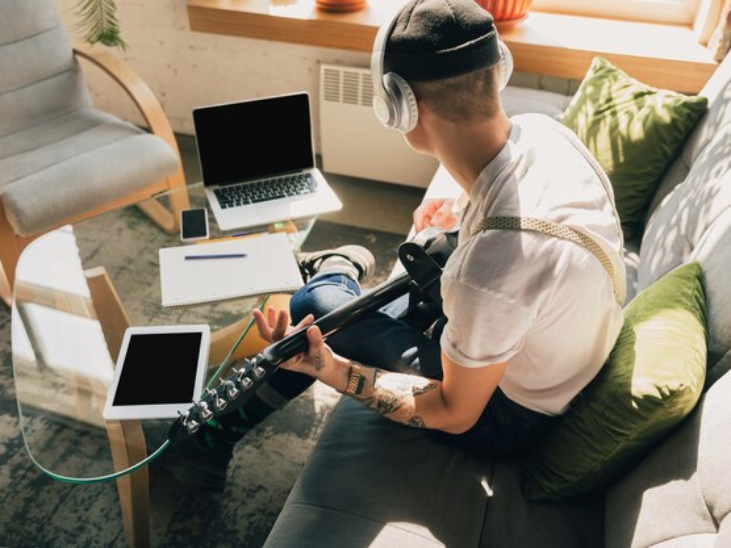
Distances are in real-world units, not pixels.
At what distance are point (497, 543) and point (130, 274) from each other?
1.09m

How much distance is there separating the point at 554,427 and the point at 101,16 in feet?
7.89

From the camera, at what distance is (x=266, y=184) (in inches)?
75.6

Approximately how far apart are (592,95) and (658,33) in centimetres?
85

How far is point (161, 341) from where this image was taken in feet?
4.70

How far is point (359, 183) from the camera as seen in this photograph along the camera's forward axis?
293cm

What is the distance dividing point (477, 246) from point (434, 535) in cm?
55

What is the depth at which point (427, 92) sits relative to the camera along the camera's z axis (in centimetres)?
109

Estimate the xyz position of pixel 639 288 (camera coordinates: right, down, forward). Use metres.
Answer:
(0.68, 0.04, 1.61)

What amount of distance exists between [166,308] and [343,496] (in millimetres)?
664

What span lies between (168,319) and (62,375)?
0.26 metres

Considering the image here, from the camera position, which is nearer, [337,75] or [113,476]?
[113,476]

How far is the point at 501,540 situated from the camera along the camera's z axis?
3.90 feet

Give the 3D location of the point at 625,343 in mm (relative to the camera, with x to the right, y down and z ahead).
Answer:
(484, 130, 1208)

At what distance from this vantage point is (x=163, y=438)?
1296mm

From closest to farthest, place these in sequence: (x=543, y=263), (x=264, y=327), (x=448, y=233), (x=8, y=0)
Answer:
(x=543, y=263) < (x=264, y=327) < (x=448, y=233) < (x=8, y=0)

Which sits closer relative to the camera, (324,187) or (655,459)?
(655,459)

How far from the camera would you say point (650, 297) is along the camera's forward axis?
1.29m

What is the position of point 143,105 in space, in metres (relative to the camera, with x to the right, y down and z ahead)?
(-0.82, -0.62, 2.35)

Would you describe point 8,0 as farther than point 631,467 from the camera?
Yes

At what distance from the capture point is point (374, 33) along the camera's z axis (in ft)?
7.95

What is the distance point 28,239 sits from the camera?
214 cm

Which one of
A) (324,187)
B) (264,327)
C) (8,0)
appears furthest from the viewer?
(8,0)
